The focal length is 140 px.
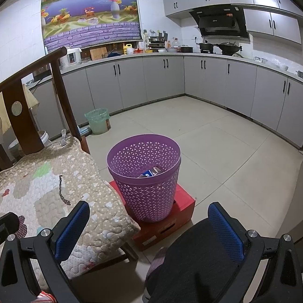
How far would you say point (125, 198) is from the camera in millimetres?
411

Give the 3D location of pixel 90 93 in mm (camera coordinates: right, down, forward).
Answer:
(-726, -701, 1512)

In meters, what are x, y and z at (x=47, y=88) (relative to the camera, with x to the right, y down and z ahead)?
(-1.131, -0.724, 1.167)

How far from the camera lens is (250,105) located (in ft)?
4.592

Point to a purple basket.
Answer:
(144,177)

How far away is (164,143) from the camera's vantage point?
479 mm

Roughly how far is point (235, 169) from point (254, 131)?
78.7 cm

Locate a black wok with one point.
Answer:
(229, 47)

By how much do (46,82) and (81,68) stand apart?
0.437 m

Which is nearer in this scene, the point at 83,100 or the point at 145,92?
the point at 83,100

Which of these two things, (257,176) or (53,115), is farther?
(53,115)

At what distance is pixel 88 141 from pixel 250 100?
1924 millimetres

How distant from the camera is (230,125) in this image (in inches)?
55.68

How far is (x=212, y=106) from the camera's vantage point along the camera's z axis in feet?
6.208

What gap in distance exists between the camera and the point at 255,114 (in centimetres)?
139.9

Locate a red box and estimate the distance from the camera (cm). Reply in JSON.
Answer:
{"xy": [174, 218], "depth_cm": 51.9}

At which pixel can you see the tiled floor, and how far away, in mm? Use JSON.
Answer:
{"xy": [232, 158], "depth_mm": 977}

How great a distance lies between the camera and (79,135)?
487mm

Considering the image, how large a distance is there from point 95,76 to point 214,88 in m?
1.592

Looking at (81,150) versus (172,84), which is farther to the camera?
(172,84)

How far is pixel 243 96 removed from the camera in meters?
1.435
